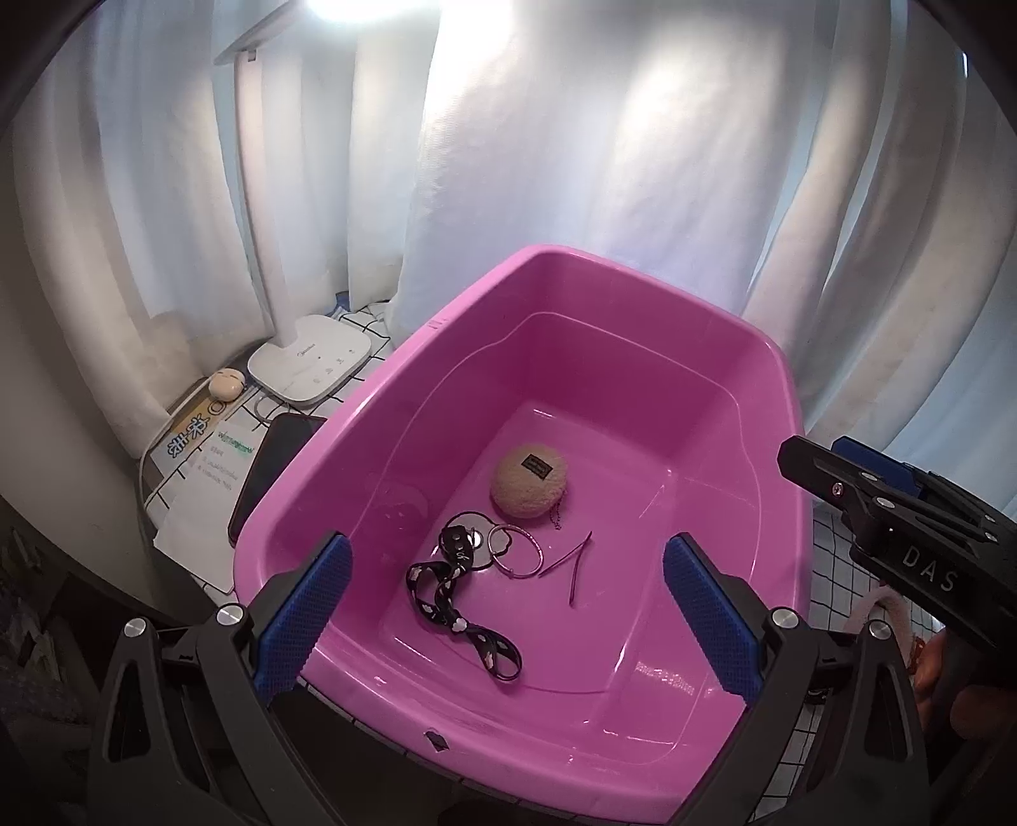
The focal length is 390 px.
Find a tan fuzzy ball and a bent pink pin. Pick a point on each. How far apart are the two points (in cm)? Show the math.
Tan fuzzy ball: pixel (531, 487), depth ≈ 33.3 cm
Bent pink pin: pixel (576, 566), depth ≈ 33.1 cm
Difference in the image plane ≈ 8.4 cm
Depth difference = 33.3 − 33.1 = 0.2 cm
Straight-line distance = √(difference in the image plane² + depth difference²) = √(8.4² + 0.2²) = 8.4 cm
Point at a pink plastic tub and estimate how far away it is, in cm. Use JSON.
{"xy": [356, 407], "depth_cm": 18.2}
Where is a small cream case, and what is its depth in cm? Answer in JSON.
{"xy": [227, 382], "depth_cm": 39.7}
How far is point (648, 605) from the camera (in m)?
0.311
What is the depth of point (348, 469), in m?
0.184
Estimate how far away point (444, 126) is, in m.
0.230
